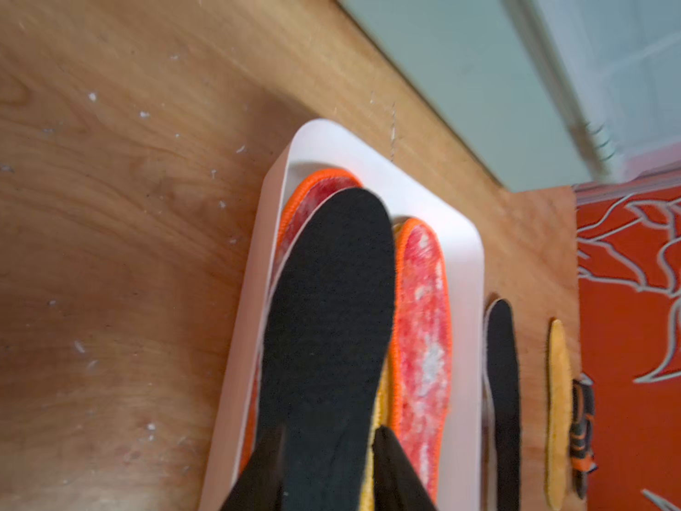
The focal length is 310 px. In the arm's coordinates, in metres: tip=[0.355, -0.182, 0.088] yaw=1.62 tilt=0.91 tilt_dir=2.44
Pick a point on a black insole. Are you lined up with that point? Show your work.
Black insole: at (330, 315)
Going straight down, the gripper lands at: (262, 412)
Gap right in the image: about 0.036 m
Gap up in the image: about 0.037 m
Image right, in the arm's axes = (cos(yaw), sin(yaw)) = (cos(1.62), sin(1.62)) = (-0.049, 0.999)
Image up, in the arm's axes = (-sin(yaw), cos(yaw)) = (-0.999, -0.049)
Move = gap right * image right + gap up * image up = 0.036 * (-0.049, 0.999) + 0.037 * (-0.999, -0.049) = (-0.039, 0.034) m
Target = tip + move = (0.355, -0.182) + (-0.039, 0.034) = (0.316, -0.148) m
Distance to move = sqrt((-0.039)^2 + 0.034^2) = 0.052 m
Lined up (within 0.02 m)? 0.052 >= 0.02, so no
